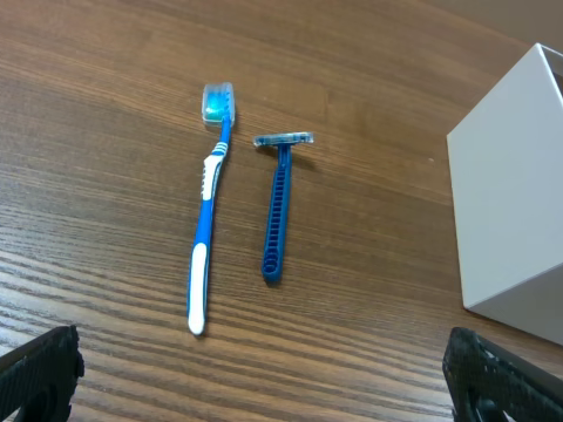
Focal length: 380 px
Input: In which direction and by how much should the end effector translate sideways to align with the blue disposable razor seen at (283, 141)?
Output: 1.3 cm right.
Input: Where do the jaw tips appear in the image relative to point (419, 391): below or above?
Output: Above.
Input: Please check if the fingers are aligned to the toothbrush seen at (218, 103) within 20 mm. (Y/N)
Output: N.
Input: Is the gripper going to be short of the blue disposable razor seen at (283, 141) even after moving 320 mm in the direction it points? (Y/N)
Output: N.
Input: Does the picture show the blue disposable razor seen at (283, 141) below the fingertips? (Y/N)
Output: N.
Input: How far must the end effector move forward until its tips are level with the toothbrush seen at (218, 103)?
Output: 21.8 cm.
